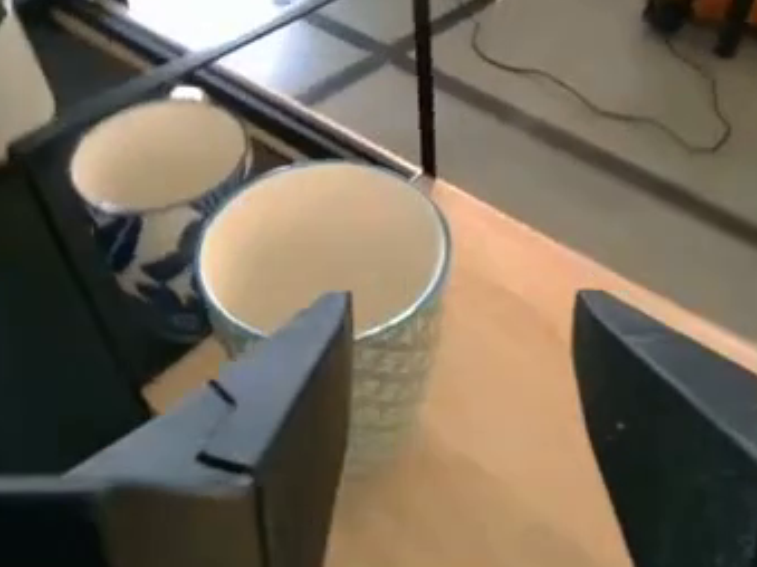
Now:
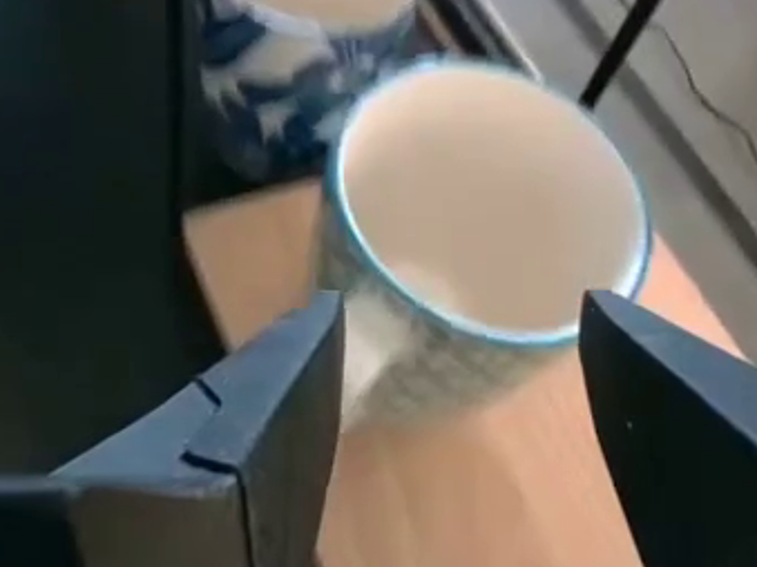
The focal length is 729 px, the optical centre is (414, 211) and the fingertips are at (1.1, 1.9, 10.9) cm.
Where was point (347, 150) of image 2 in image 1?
[206, 271]
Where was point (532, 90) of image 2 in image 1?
[333, 167]
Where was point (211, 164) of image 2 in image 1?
[149, 342]
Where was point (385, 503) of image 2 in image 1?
[376, 531]
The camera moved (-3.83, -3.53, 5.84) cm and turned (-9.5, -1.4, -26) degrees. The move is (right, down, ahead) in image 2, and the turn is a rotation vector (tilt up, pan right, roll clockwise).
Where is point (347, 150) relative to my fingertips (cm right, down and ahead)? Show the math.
Same point in image 1: (206, 271)
Lens distortion: small
With the camera's turn undone = (206, 271) rotated by (9.5, 1.4, 26) degrees = (244, 60)
Disparity in x = 244 − 347 = -103 px
Pixels from centre = 244 − 414 = -170 px
Depth = (focal length × move right − pixels from centre × move ahead) ÷ disparity = (729 × (-3.83) − (-170) × 5.84) ÷ (-103) = (-2792.07 − (-992.8)) ÷ (-103) = -1799.27 ÷ (-103) = 17.5 cm
Right of the camera = (x − centre x) × depth ÷ focal length = (347 − 414) × 17.5 ÷ 729 = -1.6 cm
Down from the camera = (y − centre y) × depth ÷ focal length = (150 − 211) × 17.5 ÷ 729 = -1.5 cm
Offset = (right, down, depth) − fingertips = (-1.6, -1.5, 17.5) − (1.1, 1.9, 10.9) = (-2.7, -3.4, 6.6) cm
Would the fingertips close on that exact spot? no
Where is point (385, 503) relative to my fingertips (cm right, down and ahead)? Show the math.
Same point in image 1: (376, 531)
Lens distortion: small
With the camera's turn undone = (376, 531) rotated by (9.5, 1.4, 26) degrees = (292, 357)
Disparity in y = 357 − 503 = -146 px
Pixels from centre = 357 − 211 = 146 px
Depth = (focal length × move down − pixels from centre × move ahead) ÷ disparity = (729 × (-3.53) − 146 × 5.84) ÷ (-146) = (-2573.37 − 852.64) ÷ (-146) = -3426.01 ÷ (-146) = 23.5 cm
Right of the camera = (x − centre x) × depth ÷ focal length = (385 − 414) × 23.5 ÷ 729 = -0.9 cm
Down from the camera = (y − centre y) × depth ÷ focal length = (503 − 211) × 23.5 ÷ 729 = 9.4 cm
Offset = (right, down, depth) − fingertips = (-0.9, 9.4, 23.5) − (1.1, 1.9, 10.9) = (-2.0, 7.5, 12.6) cm
Would the fingertips close on that exact spot? no
